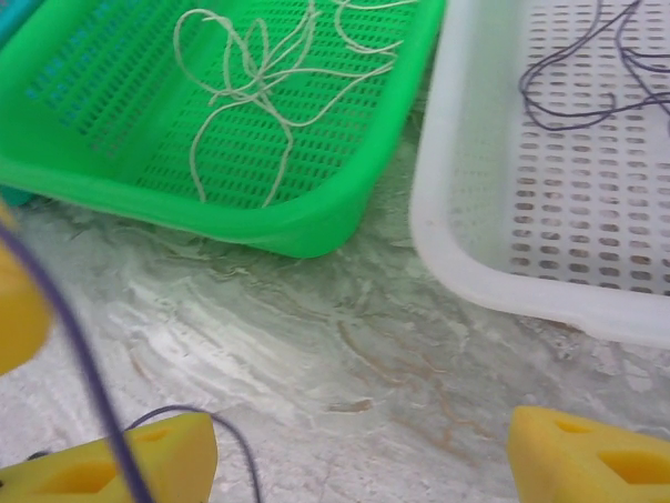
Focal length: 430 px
If an object at the centre and the bright green perforated plastic basket at pixel (102, 117) were listed from left to right, would the bright green perforated plastic basket at pixel (102, 117) be listed before or after the centre object?
Answer:
Before
After a vertical flip of this frame, where would the bright green perforated plastic basket at pixel (102, 117) appear: left or right?
Answer:
Left
